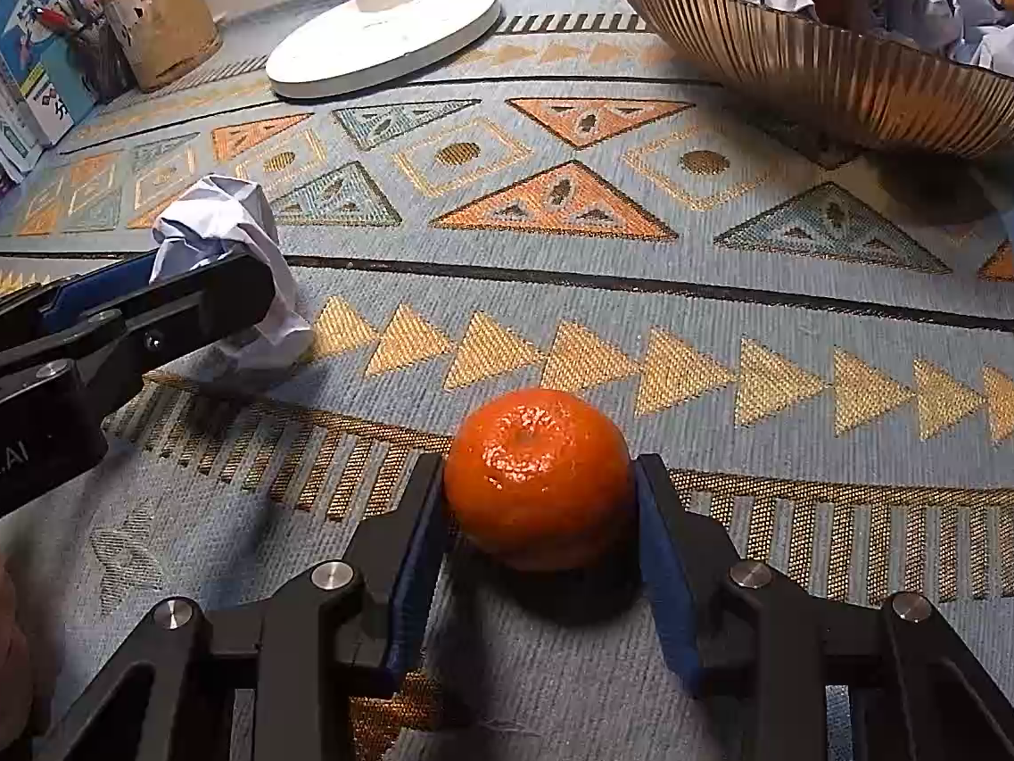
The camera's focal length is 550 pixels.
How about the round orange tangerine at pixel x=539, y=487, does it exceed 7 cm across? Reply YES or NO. NO
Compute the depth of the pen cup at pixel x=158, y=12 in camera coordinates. 33.8 cm
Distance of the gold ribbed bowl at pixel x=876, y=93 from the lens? 12.6 cm
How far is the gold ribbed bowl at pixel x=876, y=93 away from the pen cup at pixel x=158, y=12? 52.1 cm
